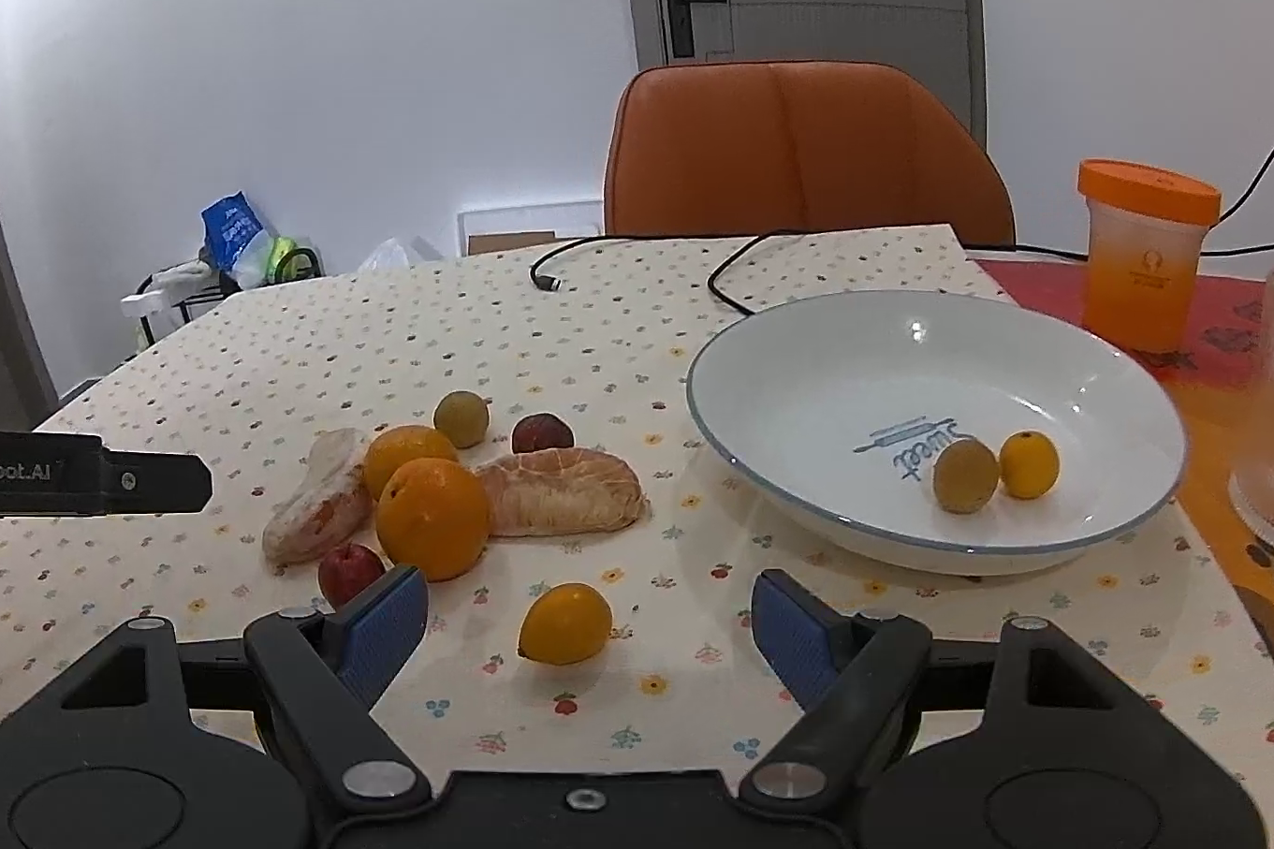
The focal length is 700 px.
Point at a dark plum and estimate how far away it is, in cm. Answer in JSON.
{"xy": [543, 432], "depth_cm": 28.3}
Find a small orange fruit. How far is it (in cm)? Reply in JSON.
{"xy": [563, 622], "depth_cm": 19.1}
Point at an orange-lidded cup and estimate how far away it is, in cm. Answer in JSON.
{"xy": [1144, 242], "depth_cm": 29.8}
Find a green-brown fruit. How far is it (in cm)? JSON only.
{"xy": [966, 475], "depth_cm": 21.6}
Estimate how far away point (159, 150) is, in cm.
181.5
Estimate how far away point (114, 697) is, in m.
0.069
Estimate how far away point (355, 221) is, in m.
1.850
